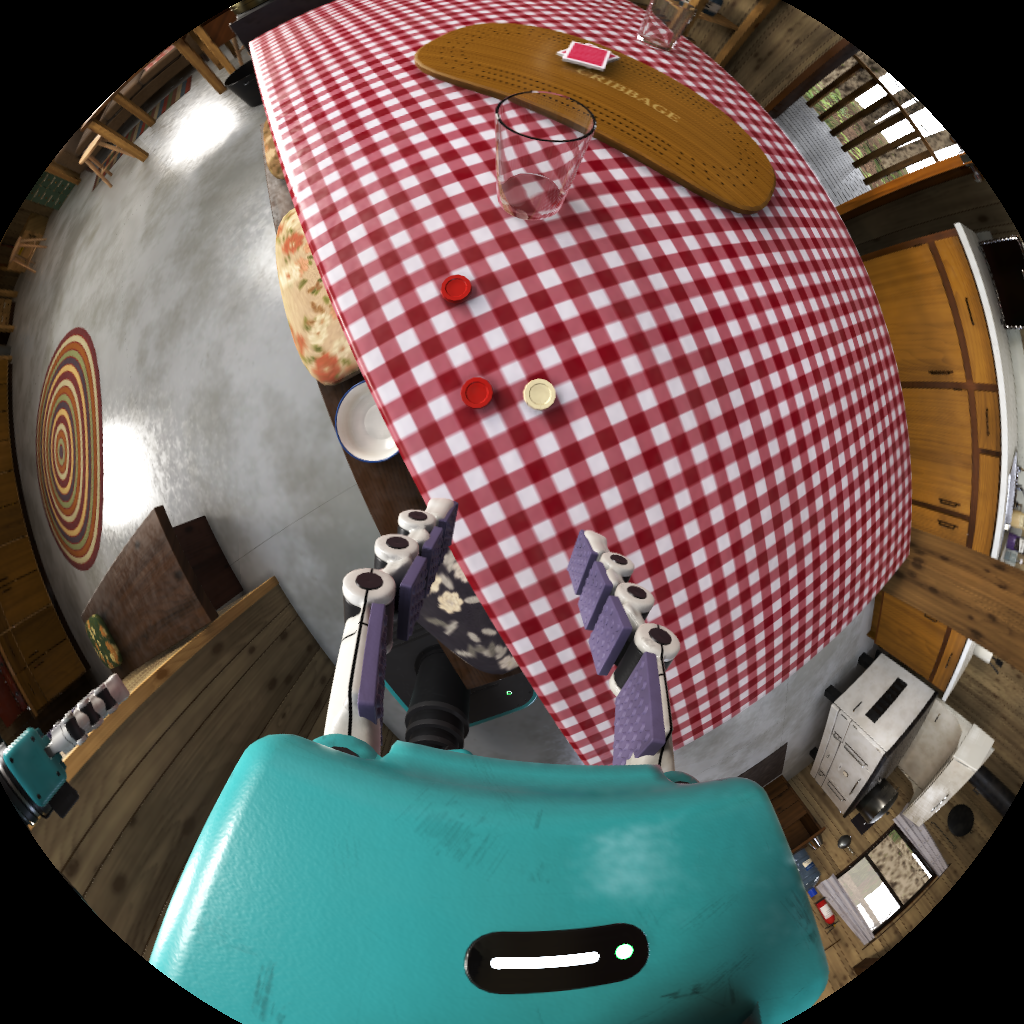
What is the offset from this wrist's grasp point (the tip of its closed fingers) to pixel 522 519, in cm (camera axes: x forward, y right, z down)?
(20.7, 1.0, -1.1)

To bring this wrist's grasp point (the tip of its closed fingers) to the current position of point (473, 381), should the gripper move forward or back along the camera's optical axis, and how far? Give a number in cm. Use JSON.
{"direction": "forward", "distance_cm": 16.5}

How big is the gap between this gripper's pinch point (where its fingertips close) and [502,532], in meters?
0.209

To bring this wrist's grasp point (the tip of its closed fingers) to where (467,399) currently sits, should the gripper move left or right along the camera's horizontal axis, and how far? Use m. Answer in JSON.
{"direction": "left", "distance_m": 0.043}

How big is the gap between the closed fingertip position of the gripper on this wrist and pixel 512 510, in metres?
0.205

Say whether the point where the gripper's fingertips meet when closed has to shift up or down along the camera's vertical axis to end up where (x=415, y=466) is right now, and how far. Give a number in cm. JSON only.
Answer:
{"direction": "up", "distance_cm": 6.4}

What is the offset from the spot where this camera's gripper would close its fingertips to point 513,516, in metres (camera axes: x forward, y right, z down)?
(0.205, 0.000, -0.014)

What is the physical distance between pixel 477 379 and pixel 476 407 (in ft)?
0.089

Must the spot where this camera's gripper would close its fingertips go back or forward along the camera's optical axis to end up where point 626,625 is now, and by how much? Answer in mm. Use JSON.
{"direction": "back", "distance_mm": 51}

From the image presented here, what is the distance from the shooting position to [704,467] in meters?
0.354

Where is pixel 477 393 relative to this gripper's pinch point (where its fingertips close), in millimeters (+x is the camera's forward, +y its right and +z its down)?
(169, -34, -131)

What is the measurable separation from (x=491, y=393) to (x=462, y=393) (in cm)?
2.8

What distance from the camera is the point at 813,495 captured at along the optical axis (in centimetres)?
37.3

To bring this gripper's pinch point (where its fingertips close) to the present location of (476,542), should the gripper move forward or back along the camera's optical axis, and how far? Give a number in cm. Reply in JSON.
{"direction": "forward", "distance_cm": 20.9}

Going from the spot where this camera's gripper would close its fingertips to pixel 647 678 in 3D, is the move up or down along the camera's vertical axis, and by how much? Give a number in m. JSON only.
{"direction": "down", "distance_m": 0.024}

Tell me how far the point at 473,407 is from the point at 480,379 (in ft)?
0.092

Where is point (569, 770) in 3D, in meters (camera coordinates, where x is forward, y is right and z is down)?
(0.042, 0.009, 0.039)

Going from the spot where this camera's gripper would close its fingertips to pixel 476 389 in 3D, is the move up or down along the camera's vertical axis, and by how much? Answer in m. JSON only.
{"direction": "up", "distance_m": 0.135}

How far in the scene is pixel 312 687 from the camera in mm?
1041

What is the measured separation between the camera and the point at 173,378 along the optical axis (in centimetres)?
91.6
